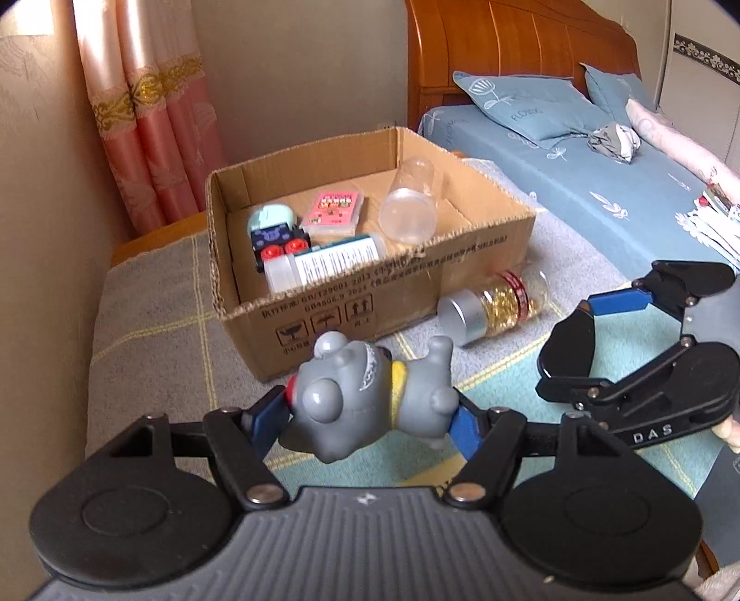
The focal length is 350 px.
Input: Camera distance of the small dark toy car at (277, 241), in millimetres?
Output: 285
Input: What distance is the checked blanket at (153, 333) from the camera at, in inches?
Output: 11.0
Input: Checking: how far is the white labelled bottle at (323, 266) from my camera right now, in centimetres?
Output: 22.3
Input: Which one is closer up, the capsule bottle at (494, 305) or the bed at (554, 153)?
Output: capsule bottle
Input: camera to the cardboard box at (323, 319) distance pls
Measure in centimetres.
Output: 22.8
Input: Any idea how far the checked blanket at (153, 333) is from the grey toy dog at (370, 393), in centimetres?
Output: 25.6
